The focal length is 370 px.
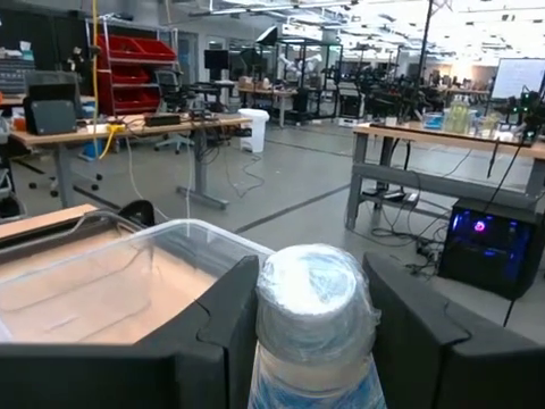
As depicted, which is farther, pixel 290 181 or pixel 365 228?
pixel 290 181

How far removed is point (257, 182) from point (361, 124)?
1546 mm

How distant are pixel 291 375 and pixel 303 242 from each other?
2.663 metres

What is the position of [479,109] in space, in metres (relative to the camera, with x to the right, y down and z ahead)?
(1.488, -0.681, 2.641)

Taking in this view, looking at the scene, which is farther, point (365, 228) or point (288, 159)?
point (288, 159)

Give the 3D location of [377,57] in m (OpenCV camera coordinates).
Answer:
(1.580, -2.215, 5.552)

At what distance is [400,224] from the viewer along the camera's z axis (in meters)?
3.042

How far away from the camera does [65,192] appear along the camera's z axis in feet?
8.470

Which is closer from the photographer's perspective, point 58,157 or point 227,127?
point 58,157

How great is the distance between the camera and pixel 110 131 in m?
2.278

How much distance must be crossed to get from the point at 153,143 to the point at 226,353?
18.057 ft

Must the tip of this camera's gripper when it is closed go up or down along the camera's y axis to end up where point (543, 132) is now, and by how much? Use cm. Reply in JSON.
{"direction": "up", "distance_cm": 47.5}

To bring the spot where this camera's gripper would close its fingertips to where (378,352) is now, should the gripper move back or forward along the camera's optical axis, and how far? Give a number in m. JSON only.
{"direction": "back", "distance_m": 0.021}

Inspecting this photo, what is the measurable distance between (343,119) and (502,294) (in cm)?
471.4

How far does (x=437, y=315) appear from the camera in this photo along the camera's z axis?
2.69 inches

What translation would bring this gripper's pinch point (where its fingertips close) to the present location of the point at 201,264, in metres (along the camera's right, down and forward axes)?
(-0.104, 0.059, 0.376)

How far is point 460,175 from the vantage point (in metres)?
2.635

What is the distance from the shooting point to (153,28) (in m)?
5.016

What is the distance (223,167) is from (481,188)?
9.334 ft

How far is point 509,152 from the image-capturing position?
2210 mm

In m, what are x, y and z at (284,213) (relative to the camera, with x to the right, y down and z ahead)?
(0.103, 0.076, 3.245)

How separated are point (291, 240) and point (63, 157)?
169.8 centimetres

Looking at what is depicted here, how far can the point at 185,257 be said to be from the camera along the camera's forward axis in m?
0.491

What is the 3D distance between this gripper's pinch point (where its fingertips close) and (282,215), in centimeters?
308.1

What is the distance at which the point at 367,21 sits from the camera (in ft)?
17.675

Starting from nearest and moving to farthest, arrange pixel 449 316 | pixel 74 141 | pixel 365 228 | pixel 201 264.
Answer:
1. pixel 449 316
2. pixel 201 264
3. pixel 74 141
4. pixel 365 228

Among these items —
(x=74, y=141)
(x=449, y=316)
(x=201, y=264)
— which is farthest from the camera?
(x=74, y=141)
